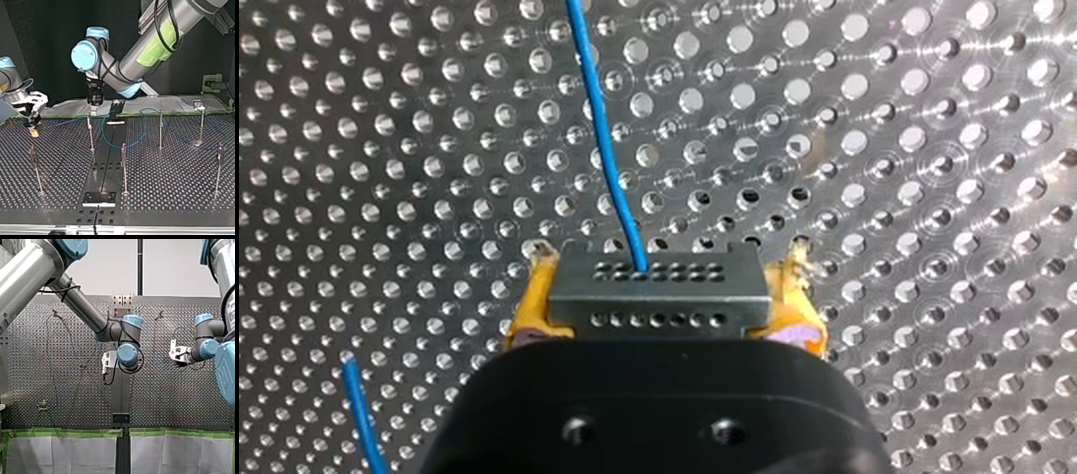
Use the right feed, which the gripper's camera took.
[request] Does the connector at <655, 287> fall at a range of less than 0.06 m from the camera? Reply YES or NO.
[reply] NO
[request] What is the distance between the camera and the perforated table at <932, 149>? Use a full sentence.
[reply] The depth of the perforated table at <932, 149> is 0.216 m.
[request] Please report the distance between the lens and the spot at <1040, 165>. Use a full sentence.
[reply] The camera depth at the spot at <1040, 165> is 0.209 m.
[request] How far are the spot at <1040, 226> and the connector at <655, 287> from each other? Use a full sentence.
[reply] distance from the spot at <1040, 226> to the connector at <655, 287> is roughly 0.174 m
